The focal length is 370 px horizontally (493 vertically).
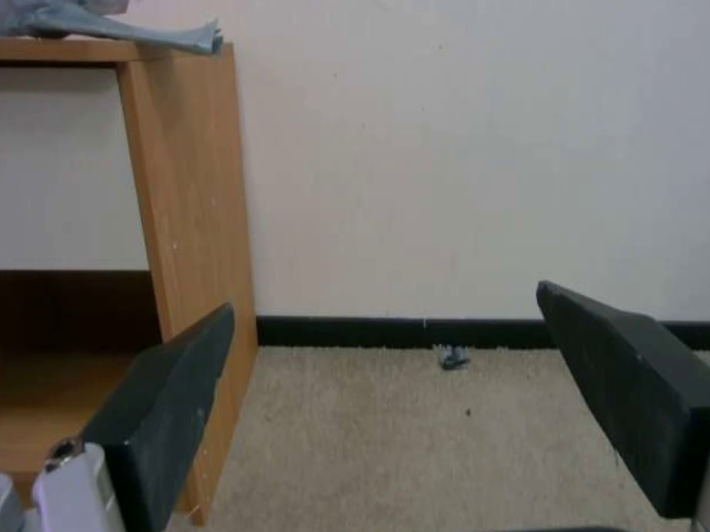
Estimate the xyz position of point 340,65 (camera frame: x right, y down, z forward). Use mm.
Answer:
(-24, -251, 621)

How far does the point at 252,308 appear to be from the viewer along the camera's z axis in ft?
2.391

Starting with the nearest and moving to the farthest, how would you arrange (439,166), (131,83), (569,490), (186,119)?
(131,83) → (186,119) → (569,490) → (439,166)

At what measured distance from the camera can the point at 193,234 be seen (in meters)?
0.460

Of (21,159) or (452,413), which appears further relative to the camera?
(452,413)

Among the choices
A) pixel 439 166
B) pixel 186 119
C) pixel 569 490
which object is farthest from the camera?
pixel 439 166

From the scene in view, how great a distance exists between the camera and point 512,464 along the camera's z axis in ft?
1.917

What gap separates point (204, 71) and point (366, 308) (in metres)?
0.445

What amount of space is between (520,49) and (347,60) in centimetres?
28.9

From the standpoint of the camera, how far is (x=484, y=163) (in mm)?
677

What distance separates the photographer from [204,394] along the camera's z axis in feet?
0.338

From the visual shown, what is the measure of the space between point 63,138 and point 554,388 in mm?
795

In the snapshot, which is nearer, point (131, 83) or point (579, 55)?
point (131, 83)

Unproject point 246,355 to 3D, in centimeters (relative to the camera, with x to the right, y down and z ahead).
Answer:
(-19.9, 12.3, 68.8)

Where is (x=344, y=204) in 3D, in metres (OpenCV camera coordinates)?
(-0.018, -0.087, 0.700)

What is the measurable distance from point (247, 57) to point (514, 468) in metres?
0.657

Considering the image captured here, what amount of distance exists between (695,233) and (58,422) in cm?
113.4

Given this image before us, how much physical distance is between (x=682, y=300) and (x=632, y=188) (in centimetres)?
25.1

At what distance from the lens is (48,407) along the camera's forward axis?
0.546 metres

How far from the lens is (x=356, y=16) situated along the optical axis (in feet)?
1.960

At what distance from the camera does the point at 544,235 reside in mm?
725

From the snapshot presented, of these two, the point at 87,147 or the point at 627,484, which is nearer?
the point at 87,147

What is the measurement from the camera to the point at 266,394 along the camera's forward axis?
2.246 feet
